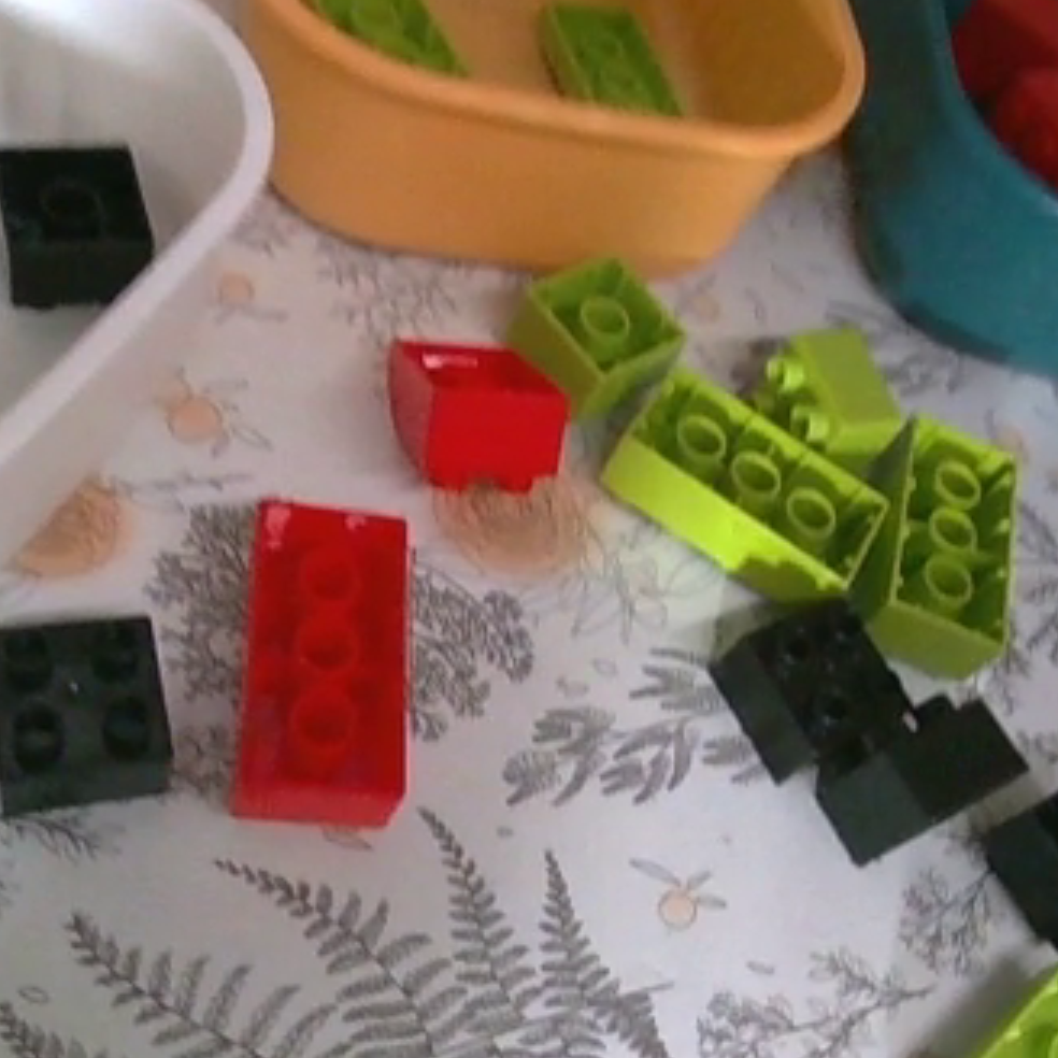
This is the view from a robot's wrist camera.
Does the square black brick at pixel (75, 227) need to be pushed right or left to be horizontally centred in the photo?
right
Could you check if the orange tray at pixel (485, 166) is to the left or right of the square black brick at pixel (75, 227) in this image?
right
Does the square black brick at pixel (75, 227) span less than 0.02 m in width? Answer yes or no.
no
